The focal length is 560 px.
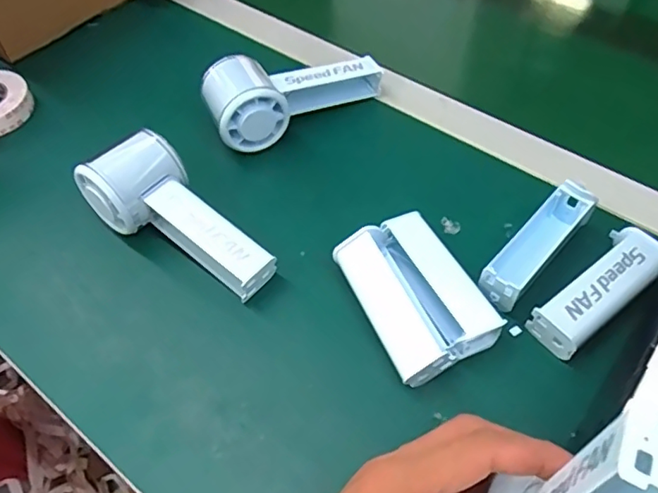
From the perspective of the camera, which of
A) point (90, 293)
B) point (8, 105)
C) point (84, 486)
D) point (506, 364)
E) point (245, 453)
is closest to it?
point (245, 453)

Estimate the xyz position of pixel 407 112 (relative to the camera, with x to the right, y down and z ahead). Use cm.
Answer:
(7.1, -12.1, 50.1)

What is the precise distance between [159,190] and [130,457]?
0.175 m

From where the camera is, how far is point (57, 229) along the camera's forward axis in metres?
0.426

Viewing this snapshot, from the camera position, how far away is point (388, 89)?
49.5cm

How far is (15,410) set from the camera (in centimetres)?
102.4

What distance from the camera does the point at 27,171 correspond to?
472 mm

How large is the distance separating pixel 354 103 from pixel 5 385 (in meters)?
0.980

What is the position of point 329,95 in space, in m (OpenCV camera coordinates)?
(0.001, -0.129, 0.477)

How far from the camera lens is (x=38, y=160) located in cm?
47.4

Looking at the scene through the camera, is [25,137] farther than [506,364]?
Yes

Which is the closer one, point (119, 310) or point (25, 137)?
point (119, 310)

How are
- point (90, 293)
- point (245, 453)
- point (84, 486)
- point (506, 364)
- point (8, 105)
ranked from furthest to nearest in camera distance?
point (84, 486), point (8, 105), point (90, 293), point (506, 364), point (245, 453)

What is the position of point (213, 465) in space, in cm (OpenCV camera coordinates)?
(-6.6, 12.5, 31.7)

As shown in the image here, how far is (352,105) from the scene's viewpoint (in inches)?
19.28

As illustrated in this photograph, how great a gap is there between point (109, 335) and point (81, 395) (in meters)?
0.042

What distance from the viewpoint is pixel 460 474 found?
9.37 inches

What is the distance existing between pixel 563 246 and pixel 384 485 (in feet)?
0.774

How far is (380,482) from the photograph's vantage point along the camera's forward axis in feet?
0.794

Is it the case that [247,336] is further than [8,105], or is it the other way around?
[8,105]

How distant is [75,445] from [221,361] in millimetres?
810

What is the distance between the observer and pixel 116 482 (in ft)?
3.302

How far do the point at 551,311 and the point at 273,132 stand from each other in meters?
0.249
